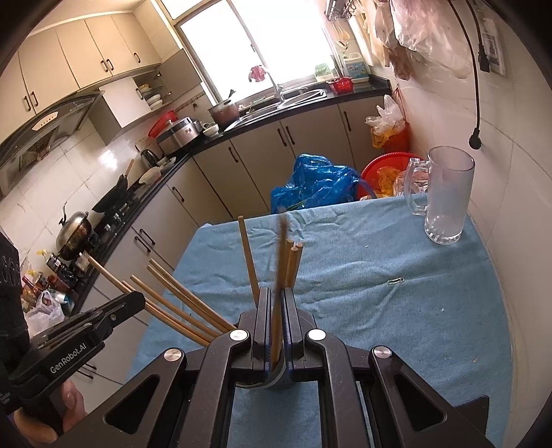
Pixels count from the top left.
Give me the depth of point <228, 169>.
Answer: 150.1 cm
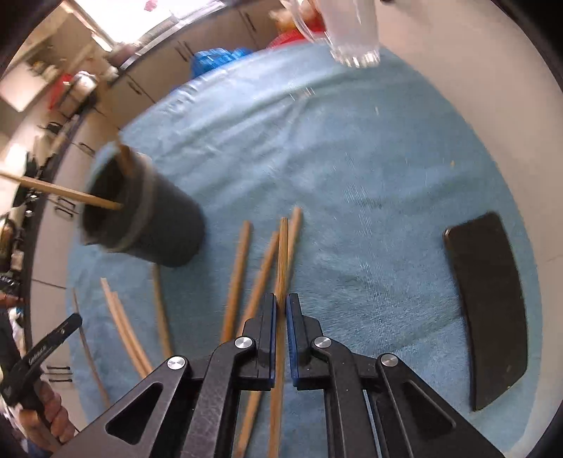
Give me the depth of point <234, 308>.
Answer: 16.7 cm
